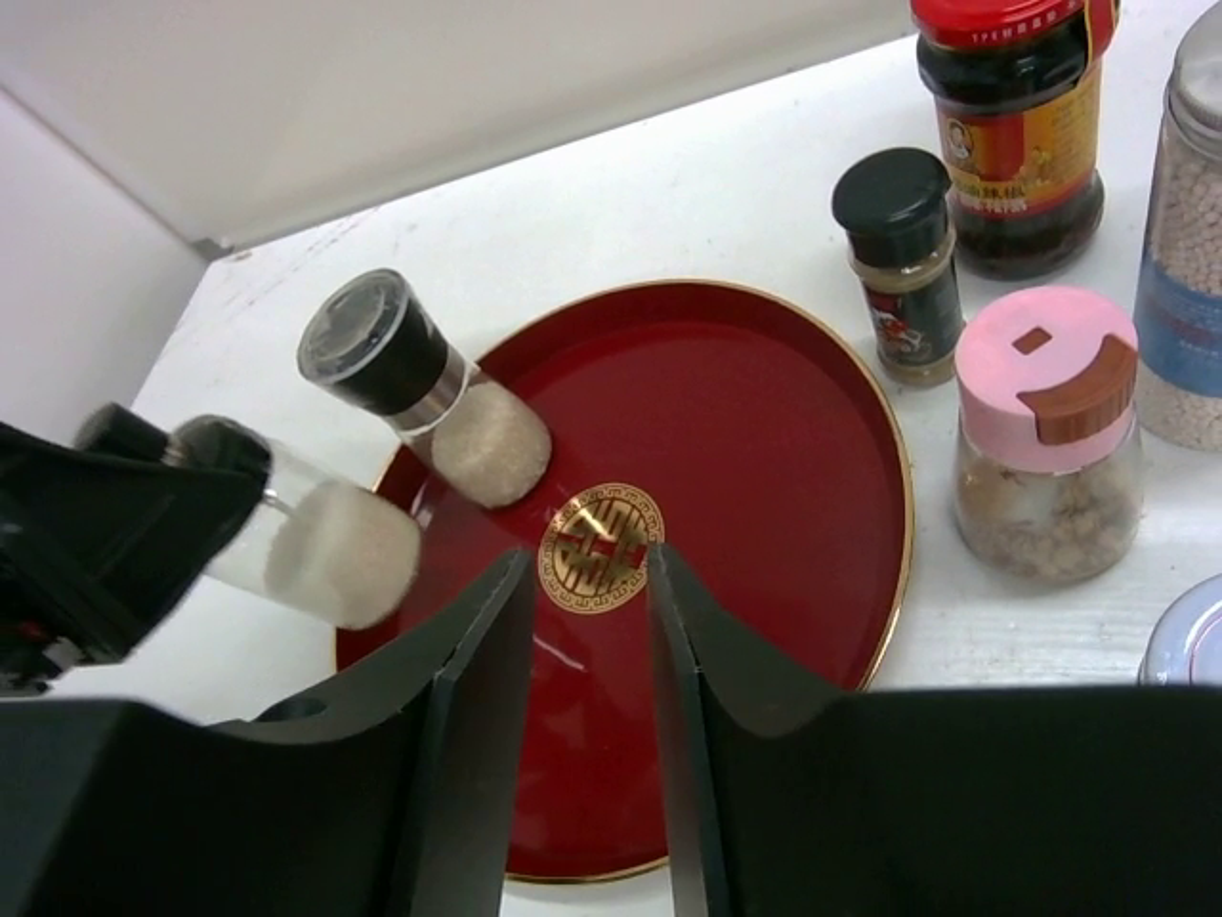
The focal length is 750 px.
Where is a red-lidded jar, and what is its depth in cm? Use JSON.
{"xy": [1012, 67], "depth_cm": 26.1}
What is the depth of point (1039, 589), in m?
0.280
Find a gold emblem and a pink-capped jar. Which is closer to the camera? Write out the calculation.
Gold emblem: pixel (596, 543), depth: about 37.7 cm
Pink-capped jar: pixel (1045, 362), depth: about 21.0 cm
Compare the depths: 21.0 < 37.7
Closer to the camera: pink-capped jar
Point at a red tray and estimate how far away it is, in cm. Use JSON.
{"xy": [718, 425], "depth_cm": 38.1}
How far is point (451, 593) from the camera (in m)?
0.406
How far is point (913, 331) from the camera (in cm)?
31.4
